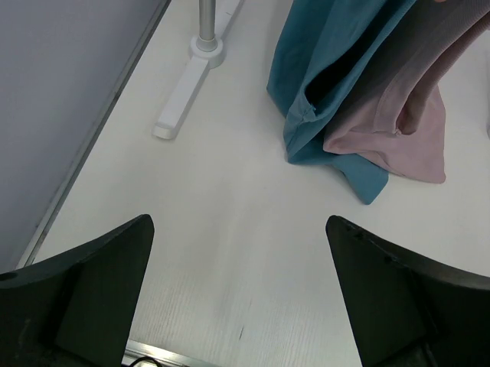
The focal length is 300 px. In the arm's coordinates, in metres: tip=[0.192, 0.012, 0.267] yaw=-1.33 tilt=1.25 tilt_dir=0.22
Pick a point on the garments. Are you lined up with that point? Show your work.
Garments: at (360, 170)
Spot straight below the gripper: (229, 274)
Error right in the picture: about 0.187 m
Error up in the picture: about 0.151 m
Picture right, in the arm's axes = (cos(yaw), sin(yaw)) = (cos(-1.33), sin(-1.33)) = (0.238, -0.971)
Picture up, in the arm's axes = (-sin(yaw), cos(yaw)) = (0.971, 0.238)
Move = error right * picture right + error up * picture up = 0.187 * (0.238, -0.971) + 0.151 * (0.971, 0.238) = (0.191, -0.146) m
New position = tip + move = (0.192, 0.012) + (0.191, -0.146) = (0.383, -0.134) m
Distance to move = sqrt(0.191^2 + (-0.146)^2) = 0.240 m
Lined up (within 0.02 m)? 0.240 >= 0.02, so no
